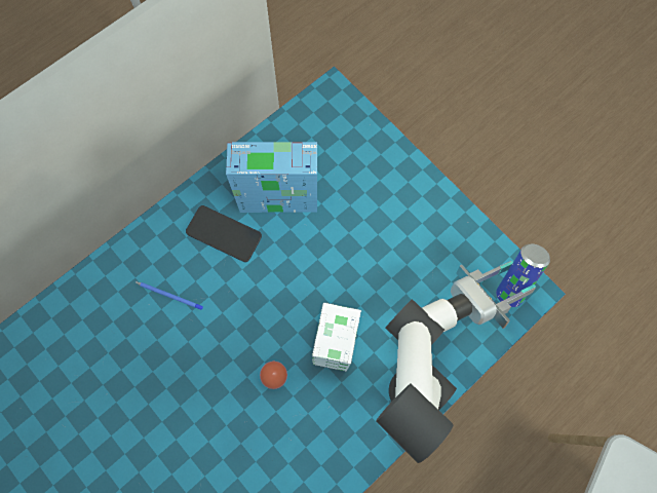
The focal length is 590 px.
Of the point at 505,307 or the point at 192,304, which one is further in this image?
the point at 192,304

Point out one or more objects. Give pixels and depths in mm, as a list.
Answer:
- box (336, 337): 994 mm
- can (524, 272): 1041 mm
- pen (170, 296): 1160 mm
- ball (273, 375): 1078 mm

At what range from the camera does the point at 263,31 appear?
149.3 centimetres

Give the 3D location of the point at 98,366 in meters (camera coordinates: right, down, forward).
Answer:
(-0.441, 0.229, 1.127)

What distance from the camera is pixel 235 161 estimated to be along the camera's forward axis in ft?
3.398

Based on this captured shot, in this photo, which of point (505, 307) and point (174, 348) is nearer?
point (505, 307)

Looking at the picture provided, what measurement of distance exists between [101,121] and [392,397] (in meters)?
0.868

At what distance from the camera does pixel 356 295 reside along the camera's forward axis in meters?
1.175

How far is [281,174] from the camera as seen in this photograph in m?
1.032

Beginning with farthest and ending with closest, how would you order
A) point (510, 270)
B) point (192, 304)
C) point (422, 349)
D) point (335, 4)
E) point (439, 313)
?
point (335, 4) → point (192, 304) → point (510, 270) → point (439, 313) → point (422, 349)

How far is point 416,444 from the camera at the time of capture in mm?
727

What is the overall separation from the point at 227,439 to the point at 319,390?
0.631 feet

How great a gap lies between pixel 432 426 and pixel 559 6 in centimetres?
233.5

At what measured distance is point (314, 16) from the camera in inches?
97.28

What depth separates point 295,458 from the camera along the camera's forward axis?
1086 mm

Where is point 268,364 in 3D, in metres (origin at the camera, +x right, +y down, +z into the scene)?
(-0.112, 0.219, 1.094)

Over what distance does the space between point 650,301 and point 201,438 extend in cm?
177.0

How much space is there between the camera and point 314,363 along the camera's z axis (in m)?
1.102
